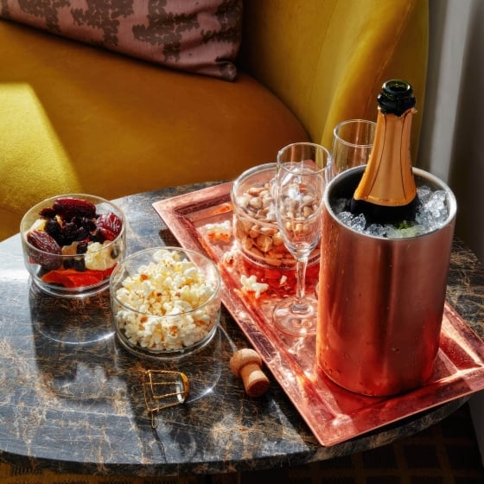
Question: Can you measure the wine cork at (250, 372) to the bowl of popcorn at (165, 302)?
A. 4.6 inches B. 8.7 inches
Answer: A

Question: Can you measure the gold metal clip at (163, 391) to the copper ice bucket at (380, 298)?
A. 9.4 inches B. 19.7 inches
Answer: A

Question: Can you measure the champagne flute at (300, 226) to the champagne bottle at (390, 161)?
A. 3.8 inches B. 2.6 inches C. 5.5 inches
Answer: C

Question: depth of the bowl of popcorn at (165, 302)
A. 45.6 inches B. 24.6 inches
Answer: A

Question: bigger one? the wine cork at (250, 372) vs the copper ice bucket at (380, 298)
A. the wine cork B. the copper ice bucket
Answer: B

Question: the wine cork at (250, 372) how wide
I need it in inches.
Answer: 1.0 inches

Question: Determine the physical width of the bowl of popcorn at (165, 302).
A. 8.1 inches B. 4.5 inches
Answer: B

